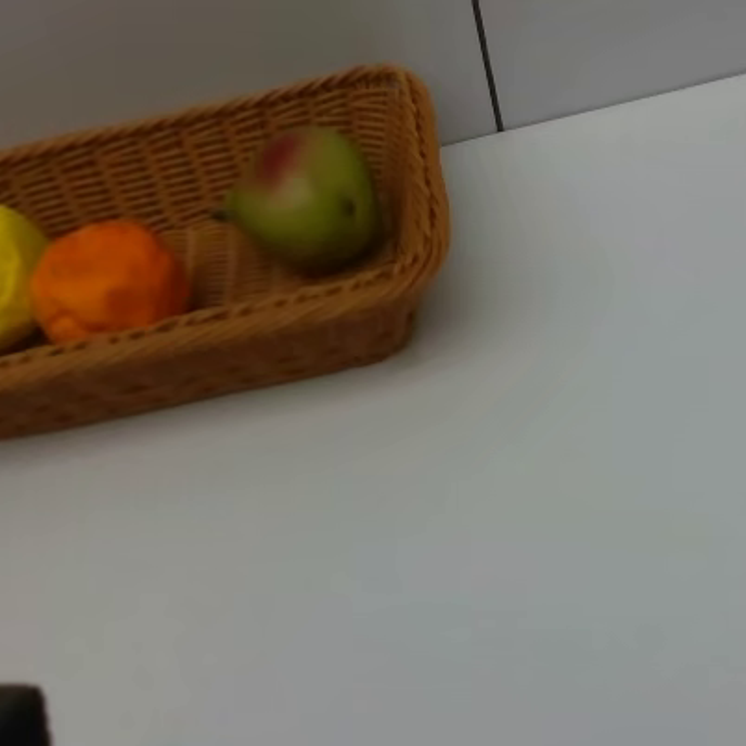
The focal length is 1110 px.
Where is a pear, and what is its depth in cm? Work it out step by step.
Pixel: (305, 203)
Opposite edges: (258, 155), (370, 244)
Size in the image = √((370 - 258)² + (244 - 155)²) = 143 px
Actual size ≈ 6.9 cm
Depth = focal length × actual size / size in the image = 1110 × 6.9 / 143 = 53.6 cm
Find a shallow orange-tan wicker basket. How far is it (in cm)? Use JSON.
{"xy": [262, 325], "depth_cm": 49.4}
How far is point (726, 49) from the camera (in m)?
0.633
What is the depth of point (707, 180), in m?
0.595
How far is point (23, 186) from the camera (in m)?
0.630
